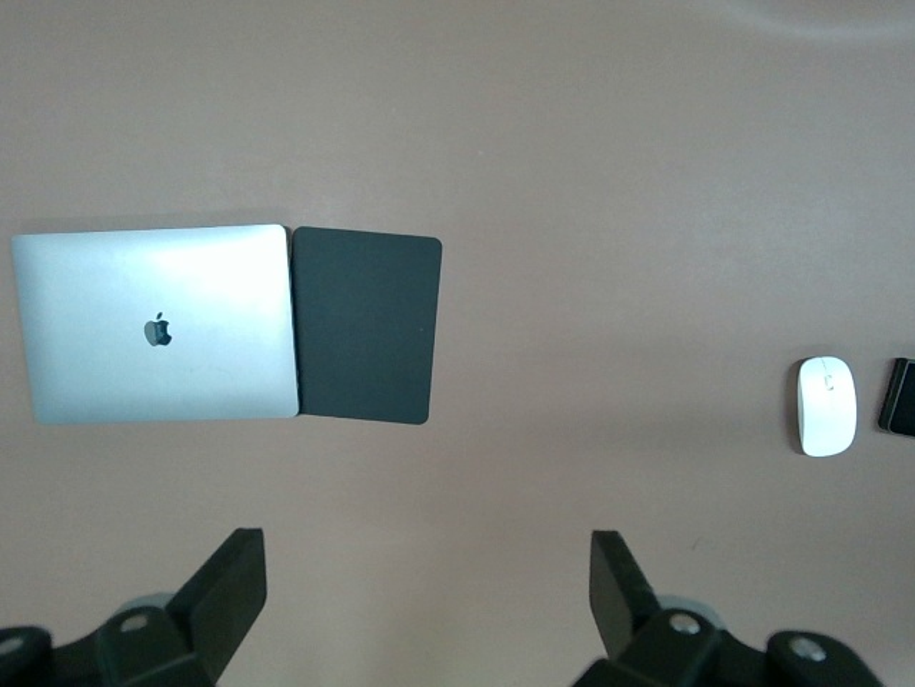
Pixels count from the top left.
The mouse at (827,407) width? [centimetres] Answer: Width-wise, the mouse at (827,407) comes in at 6.4 cm.
Check the length of the mouse at (827,407). [centimetres] Answer: Measured end to end, the mouse at (827,407) is approximately 11.1 cm.
Need depth of the mouse at (827,407) from the camera. [centimetres] Answer: The mouse at (827,407) sits 59.5 cm from the camera.
